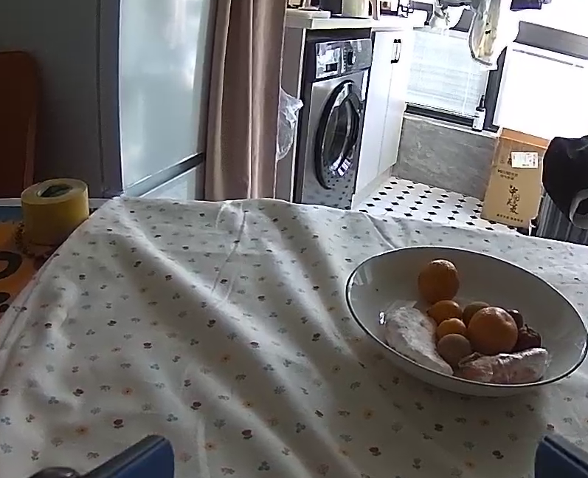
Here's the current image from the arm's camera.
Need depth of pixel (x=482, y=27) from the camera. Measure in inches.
Maybe 78.8 inches.
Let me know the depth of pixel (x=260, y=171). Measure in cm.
Approximately 151.5 centimeters.
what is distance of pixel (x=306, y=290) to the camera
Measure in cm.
50.1 centimeters from the camera.
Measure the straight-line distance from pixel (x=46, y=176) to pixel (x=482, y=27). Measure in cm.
About 170.8 centimeters, straight-line.
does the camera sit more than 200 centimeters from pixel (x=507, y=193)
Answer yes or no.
yes
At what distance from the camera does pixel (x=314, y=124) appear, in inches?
About 74.3 inches.
